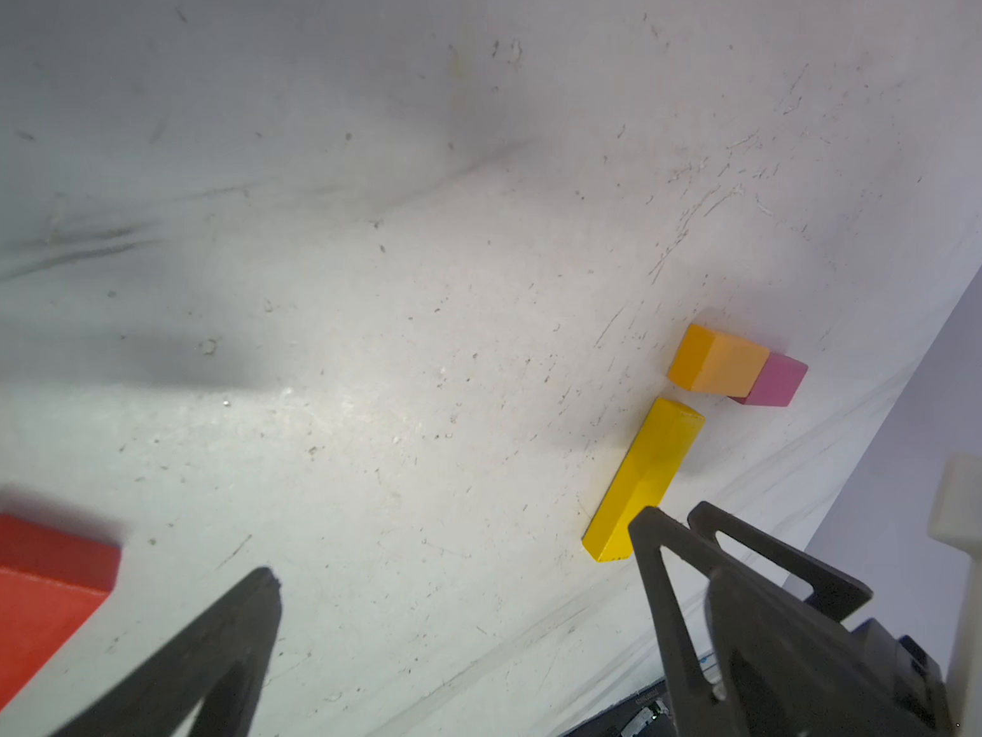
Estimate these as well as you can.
The yellow block @ (662, 443) — depth?
22.0 centimetres
What's the range from the camera to the pink block @ (781, 377)?
25.9 centimetres
What is the true length of the yellow block @ (662, 443), not its size in pixels?
9.5 centimetres
